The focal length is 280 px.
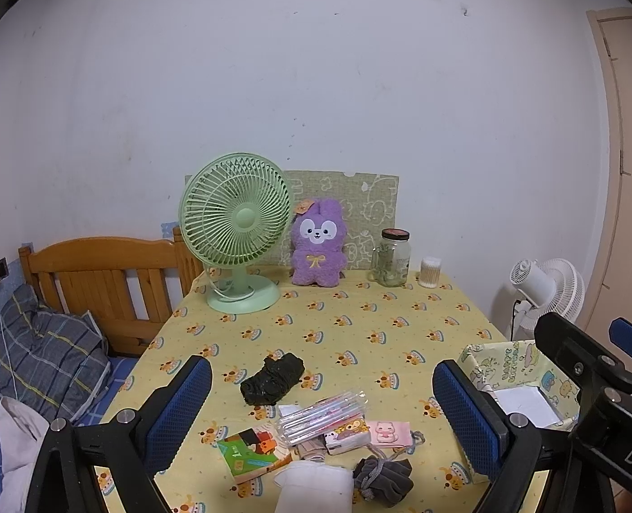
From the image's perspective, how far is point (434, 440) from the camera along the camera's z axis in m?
0.265

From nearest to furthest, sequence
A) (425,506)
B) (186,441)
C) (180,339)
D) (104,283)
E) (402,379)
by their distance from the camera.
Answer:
(425,506), (186,441), (402,379), (180,339), (104,283)

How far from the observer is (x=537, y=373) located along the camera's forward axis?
0.299 meters

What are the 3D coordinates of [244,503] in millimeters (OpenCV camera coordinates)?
(-75, 247, 189)

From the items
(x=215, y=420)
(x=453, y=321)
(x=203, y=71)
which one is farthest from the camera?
(x=203, y=71)

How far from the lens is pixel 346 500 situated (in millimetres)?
185

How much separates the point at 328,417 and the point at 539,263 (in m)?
0.999

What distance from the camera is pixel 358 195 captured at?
28.96 inches

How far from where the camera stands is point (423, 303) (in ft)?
2.003

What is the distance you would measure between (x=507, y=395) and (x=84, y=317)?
1.215 metres

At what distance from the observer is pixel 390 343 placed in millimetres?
469

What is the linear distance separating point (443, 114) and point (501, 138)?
0.715 feet

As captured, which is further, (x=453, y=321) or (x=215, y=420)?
(x=453, y=321)

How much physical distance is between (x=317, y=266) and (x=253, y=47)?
625 millimetres

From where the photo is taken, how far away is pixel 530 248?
793 millimetres

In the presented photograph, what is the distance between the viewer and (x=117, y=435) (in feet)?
0.164

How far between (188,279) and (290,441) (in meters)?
0.631

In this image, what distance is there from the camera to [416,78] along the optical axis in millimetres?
622

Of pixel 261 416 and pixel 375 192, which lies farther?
pixel 375 192

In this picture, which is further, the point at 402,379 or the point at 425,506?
the point at 402,379

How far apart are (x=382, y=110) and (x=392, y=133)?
69 millimetres

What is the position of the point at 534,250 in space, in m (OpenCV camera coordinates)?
(0.808, -0.042, 0.794)

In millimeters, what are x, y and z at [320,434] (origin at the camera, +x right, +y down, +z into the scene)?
(5, 197, 262)
